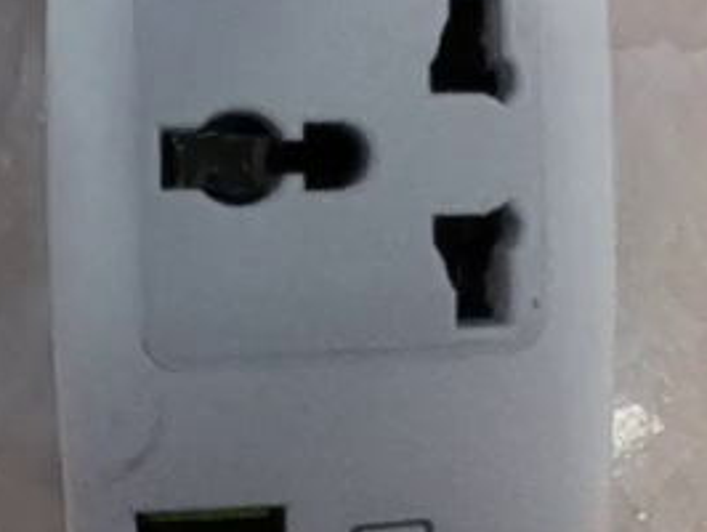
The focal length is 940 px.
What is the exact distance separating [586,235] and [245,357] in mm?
32

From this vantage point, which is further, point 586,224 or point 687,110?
point 687,110

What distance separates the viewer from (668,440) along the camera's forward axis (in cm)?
12.3

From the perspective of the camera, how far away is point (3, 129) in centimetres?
9.8

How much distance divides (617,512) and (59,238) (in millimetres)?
84

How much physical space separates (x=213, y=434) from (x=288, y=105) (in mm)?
28

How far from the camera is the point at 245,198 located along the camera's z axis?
7.6 cm

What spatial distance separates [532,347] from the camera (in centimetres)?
8.2

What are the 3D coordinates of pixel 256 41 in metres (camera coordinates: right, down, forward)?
(-0.008, -0.018, 0.075)

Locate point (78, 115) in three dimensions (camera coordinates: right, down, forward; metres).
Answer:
(-0.022, -0.012, 0.073)

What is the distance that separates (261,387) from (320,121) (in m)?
0.02

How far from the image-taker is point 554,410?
8.3 cm

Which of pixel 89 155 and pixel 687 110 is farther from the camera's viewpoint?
pixel 687 110

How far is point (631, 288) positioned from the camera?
11.9 cm

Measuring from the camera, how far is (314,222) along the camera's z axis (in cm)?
7.7

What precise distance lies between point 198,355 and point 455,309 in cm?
2.2

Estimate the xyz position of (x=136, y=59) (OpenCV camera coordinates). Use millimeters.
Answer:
(-17, -16, 73)

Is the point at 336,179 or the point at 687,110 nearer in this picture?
the point at 336,179

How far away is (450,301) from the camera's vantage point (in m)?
0.08

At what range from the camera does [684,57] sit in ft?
0.39
